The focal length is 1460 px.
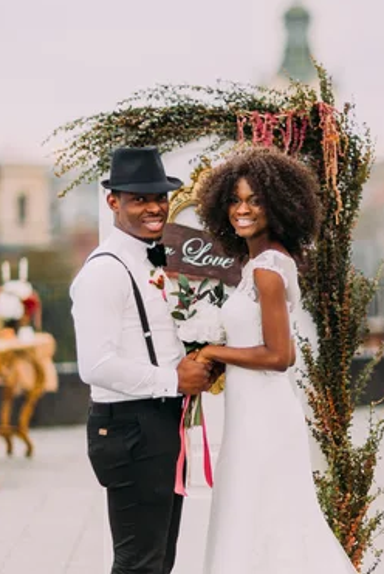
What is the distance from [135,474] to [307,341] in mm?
993

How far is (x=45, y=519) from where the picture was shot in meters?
9.49

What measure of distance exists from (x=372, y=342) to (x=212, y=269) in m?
12.6

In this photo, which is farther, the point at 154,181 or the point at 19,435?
the point at 19,435

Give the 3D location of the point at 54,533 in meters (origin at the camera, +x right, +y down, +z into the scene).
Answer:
(-0.85, 1.52, 9.01)

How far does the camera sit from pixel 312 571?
4710 millimetres

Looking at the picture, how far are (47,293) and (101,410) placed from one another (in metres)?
11.4

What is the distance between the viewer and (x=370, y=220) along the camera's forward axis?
252 ft

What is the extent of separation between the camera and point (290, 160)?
187 inches

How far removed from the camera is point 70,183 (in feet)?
17.4

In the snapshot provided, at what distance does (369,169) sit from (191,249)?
73cm

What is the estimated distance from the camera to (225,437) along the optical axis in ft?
15.8

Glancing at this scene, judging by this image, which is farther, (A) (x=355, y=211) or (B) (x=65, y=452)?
(B) (x=65, y=452)

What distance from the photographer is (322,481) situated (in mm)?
5233

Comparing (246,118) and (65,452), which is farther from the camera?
(65,452)

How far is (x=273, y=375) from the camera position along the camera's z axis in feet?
15.6

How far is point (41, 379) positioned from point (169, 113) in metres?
7.25

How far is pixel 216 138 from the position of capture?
5365 mm

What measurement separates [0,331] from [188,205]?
6.81 meters

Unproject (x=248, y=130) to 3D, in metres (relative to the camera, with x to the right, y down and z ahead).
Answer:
(0.21, -0.57, 5.32)

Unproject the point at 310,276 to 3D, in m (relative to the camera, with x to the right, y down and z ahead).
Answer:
(0.42, -0.04, 5.18)
